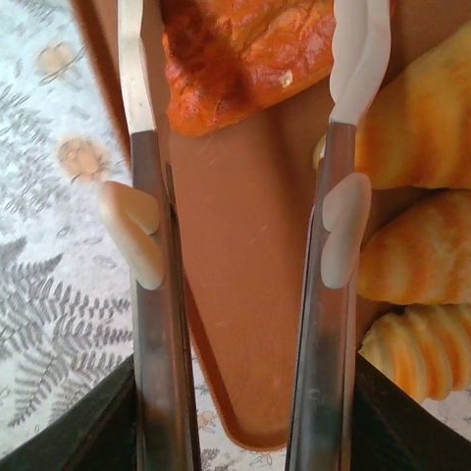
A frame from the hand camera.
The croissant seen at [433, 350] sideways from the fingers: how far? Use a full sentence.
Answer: The lateral move that lines the hand up with the croissant seen at [433, 350] is 11.7 cm right.
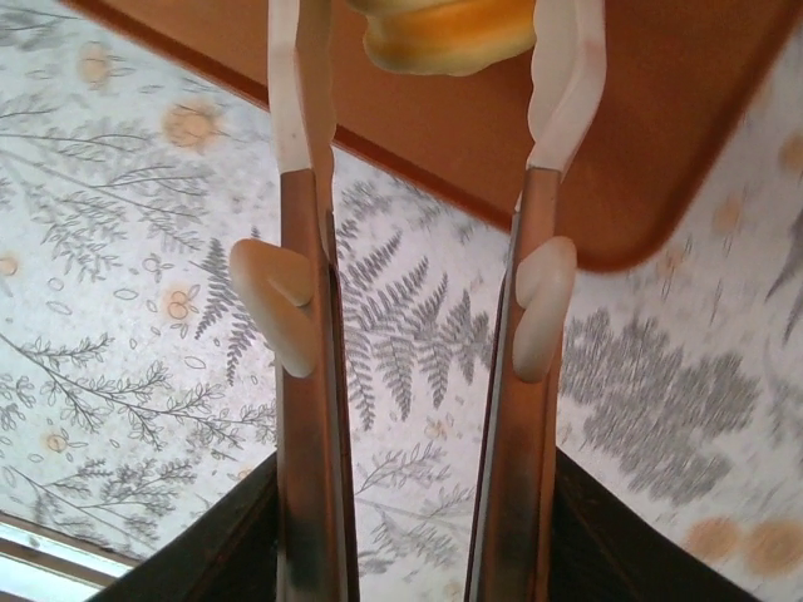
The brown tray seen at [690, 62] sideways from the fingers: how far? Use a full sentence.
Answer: The lateral move that lines the hand up with the brown tray seen at [690, 62] is 12.6 cm right.
